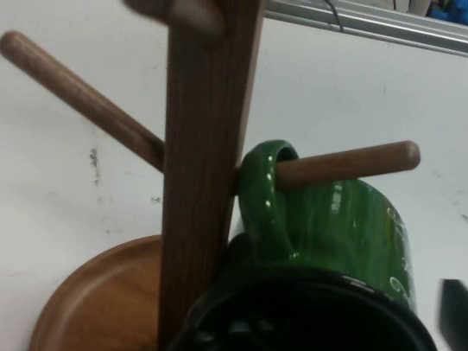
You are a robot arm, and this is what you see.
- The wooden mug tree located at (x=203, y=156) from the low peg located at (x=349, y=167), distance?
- 48mm
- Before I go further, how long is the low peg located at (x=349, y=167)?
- 48mm
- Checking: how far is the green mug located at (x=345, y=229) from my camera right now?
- 190mm
